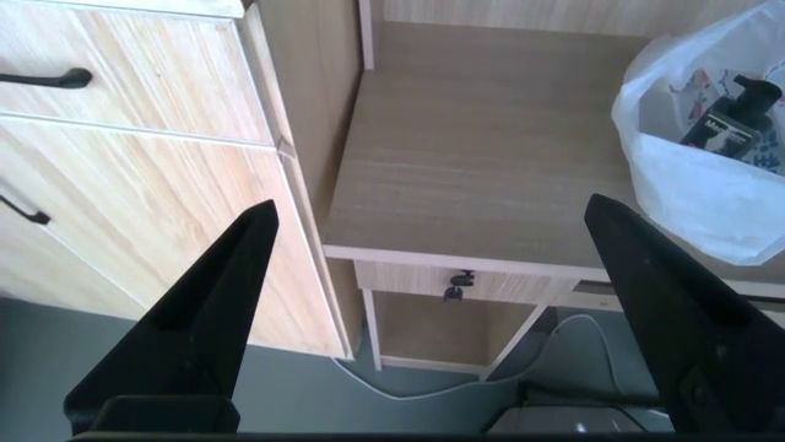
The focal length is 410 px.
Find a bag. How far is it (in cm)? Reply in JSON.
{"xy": [709, 195], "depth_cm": 41.8}
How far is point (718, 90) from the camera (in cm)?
58.6
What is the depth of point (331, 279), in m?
0.665
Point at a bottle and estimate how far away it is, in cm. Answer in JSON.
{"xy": [731, 127], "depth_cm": 45.7}
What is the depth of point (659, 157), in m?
0.416
